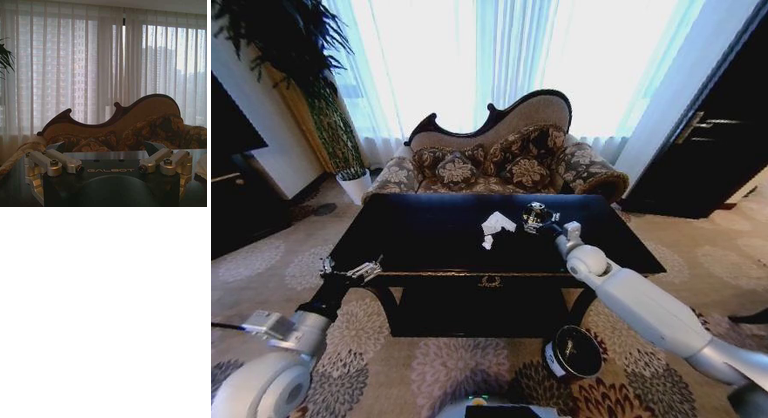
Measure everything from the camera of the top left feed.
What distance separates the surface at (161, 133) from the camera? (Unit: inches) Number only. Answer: 69.2
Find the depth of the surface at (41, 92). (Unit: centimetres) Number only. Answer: 236.2
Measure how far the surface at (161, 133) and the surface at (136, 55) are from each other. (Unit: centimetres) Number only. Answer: 137.1
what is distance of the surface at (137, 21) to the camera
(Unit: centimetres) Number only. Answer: 262.6
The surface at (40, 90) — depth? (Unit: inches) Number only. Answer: 92.9
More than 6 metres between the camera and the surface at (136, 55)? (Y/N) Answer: N
